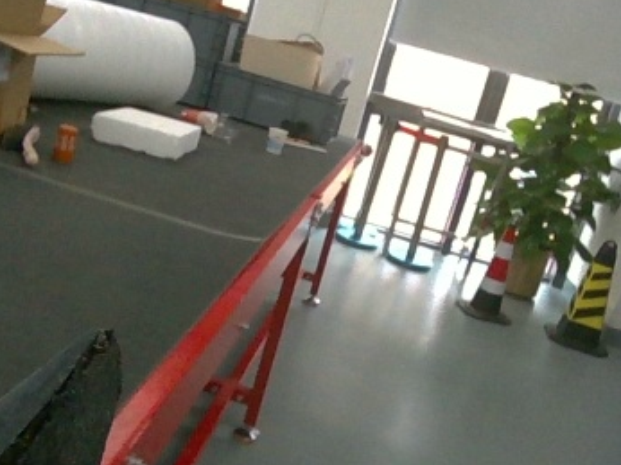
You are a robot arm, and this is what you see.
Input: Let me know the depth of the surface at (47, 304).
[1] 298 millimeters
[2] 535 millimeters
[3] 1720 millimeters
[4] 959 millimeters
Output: 4
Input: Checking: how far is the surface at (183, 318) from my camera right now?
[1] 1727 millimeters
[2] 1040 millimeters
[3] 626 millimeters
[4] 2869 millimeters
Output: 2
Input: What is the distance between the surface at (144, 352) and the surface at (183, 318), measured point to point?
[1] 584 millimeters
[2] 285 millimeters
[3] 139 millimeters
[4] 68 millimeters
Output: 3
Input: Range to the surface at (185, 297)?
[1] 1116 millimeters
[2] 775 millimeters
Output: 1
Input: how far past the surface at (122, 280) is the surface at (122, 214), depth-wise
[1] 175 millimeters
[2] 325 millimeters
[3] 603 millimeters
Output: 2
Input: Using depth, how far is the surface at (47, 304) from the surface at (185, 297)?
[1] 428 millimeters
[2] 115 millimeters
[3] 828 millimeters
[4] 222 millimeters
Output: 4
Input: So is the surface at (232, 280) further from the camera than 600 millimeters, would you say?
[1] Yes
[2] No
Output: 1
